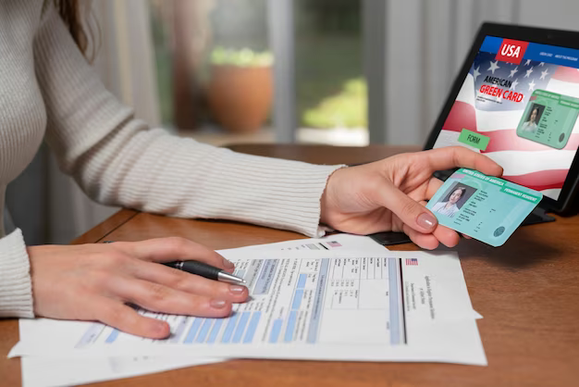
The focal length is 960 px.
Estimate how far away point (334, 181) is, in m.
0.751
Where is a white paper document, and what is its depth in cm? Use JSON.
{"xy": [308, 314], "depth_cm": 60.3}
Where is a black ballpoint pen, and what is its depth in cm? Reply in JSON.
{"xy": [203, 270], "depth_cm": 64.0}
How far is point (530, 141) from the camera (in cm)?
73.5
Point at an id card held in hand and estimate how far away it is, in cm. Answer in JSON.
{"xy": [483, 205], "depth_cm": 67.7}
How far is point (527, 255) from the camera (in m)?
0.683
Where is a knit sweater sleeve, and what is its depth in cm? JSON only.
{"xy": [159, 153], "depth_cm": 82.2}
